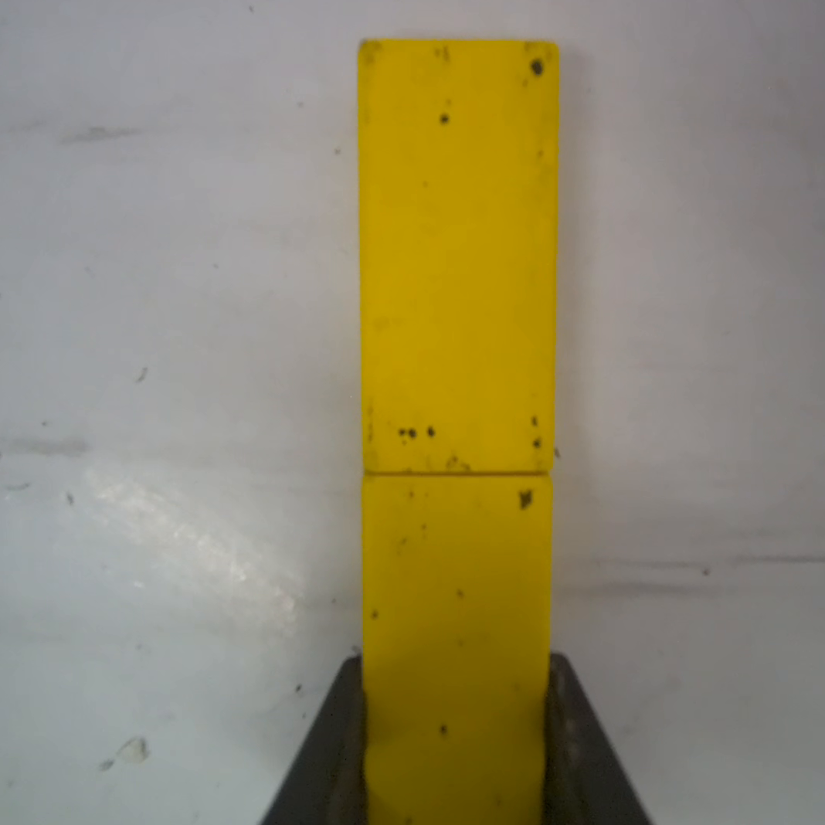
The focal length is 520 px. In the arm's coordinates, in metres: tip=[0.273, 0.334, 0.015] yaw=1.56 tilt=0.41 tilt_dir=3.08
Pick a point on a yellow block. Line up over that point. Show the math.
Yellow block: pixel (453, 534)
Where the gripper would land: (452, 693)
Offset right in the picture ≈ 0.000 m
Offset up in the picture ≈ 0.031 m
Picture right, in the arm's axes = (cos(yaw), sin(yaw)) = (cos(1.56), sin(1.56)) = (0.011, 1.000)
Picture up, in the arm's axes = (-sin(yaw), cos(yaw)) = (-1.000, 0.011)
Move = offset right · picture right + offset up · picture up = 0.000 · (0.011, 1.000) + 0.031 · (-1.000, 0.011) = (-0.031, 0.000) m
Goal = tip + move = (0.273, 0.334) + (-0.031, 0.000) = (0.242, 0.334) m
Length of the move = √((-0.031)² + 0.000²) = 0.031 m
Lined up already (within 0.02 m)? 0.031 ≥ 0.02, so no
